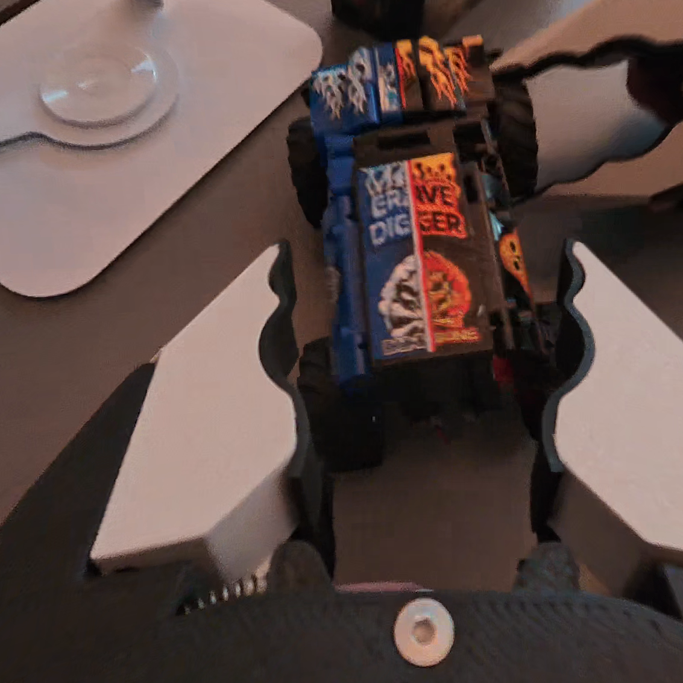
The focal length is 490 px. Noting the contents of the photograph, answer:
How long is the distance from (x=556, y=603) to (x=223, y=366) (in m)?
0.066

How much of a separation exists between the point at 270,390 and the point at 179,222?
213 millimetres

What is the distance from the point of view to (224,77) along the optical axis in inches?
11.67

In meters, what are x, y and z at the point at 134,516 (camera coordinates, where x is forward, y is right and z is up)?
(0.072, -0.026, -0.022)

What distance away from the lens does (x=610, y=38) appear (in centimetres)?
17.7

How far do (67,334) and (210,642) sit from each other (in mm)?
239

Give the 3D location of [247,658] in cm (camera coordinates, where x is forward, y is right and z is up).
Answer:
(5.3, -0.8, -3.0)

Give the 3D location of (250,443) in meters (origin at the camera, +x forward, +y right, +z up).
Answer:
(0.079, -0.013, -0.015)

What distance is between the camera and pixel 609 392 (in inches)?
3.01

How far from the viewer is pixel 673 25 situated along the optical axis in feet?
0.541

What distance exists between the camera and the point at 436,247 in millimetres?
153

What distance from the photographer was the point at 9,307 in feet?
0.882

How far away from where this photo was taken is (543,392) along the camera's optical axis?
0.173 m

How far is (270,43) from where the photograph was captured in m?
0.302

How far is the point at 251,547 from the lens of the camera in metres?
0.073

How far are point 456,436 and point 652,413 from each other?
15.9 centimetres
